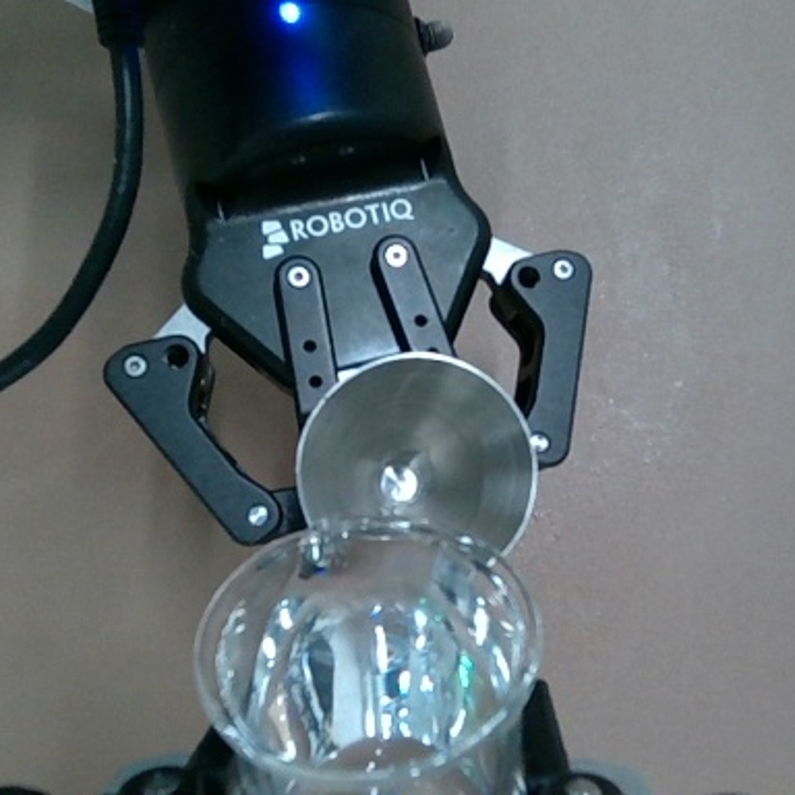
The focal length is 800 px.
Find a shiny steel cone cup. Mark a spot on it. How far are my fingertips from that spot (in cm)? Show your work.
Where the fingertips would meet: at (396, 722), depth ≈ 16.4 cm
Shiny steel cone cup: at (415, 437), depth ≈ 18.6 cm
Ahead = object depth - fingertip depth = 18.6 - 16.4 = 2.2 cm
Right of the fingertips ≈ 0.3 cm
Down from the fingertips ≈ -5.8 cm
Straight-line distance = √(ahead² + right² + down²) = √(2.2² + 0.3² + (-5.8)²) = 6.2 cm
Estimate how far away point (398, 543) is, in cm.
14.3
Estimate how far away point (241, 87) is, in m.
0.184
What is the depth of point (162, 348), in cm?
19.5
